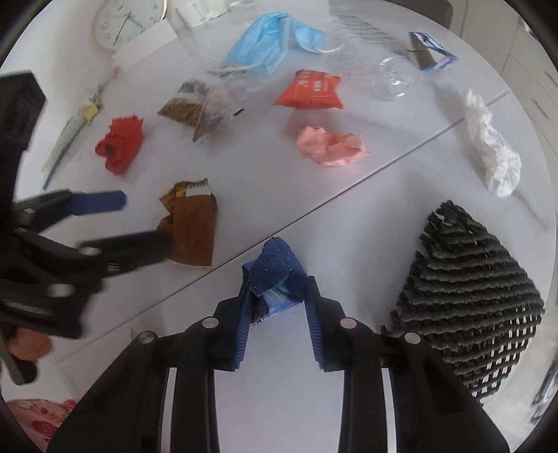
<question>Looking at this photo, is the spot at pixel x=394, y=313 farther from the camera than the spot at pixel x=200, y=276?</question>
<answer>no</answer>
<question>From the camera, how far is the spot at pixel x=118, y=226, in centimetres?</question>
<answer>It's roughly 18.4 centimetres from the lens.</answer>
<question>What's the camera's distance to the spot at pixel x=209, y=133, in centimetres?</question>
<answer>Somewhere near 17.3 centimetres.</answer>
